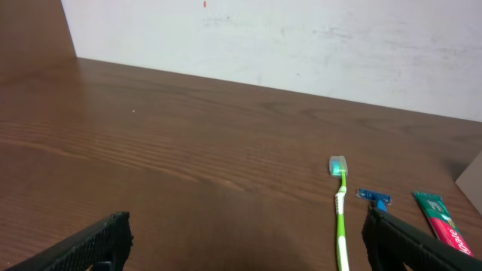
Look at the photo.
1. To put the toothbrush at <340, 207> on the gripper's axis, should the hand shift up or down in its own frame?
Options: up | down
down
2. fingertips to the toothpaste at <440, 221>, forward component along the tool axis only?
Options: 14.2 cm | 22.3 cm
14.2 cm
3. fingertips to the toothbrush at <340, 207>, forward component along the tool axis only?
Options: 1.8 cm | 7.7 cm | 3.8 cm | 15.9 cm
15.9 cm
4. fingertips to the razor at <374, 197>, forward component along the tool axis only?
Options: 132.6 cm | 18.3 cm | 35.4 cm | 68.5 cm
18.3 cm
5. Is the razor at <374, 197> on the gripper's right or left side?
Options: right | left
right
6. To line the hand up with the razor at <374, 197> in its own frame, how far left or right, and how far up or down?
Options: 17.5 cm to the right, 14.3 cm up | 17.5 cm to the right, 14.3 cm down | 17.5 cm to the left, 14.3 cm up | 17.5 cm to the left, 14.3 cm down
17.5 cm to the right, 14.3 cm down
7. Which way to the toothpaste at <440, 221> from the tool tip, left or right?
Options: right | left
right
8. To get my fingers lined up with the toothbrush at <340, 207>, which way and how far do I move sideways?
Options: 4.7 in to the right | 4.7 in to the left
4.7 in to the right
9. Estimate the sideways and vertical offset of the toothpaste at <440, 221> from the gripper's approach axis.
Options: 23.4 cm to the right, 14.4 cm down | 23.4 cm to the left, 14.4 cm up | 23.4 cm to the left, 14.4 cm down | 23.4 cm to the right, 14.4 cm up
23.4 cm to the right, 14.4 cm down
